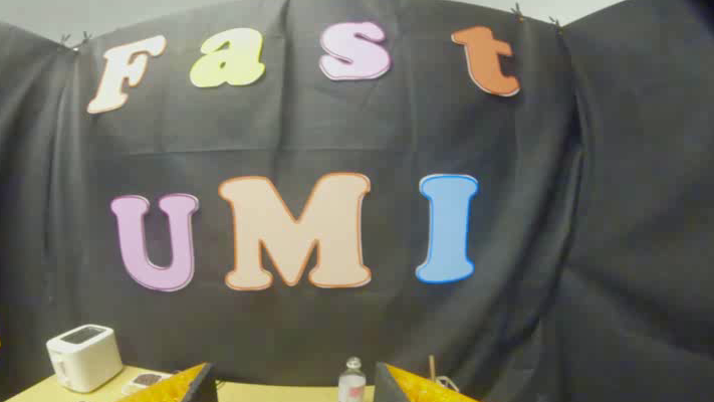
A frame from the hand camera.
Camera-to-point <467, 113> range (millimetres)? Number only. 915
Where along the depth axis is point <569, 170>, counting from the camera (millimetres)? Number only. 878
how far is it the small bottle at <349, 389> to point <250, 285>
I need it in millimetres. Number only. 408
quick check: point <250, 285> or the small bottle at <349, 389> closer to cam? small bottle at <349, 389>
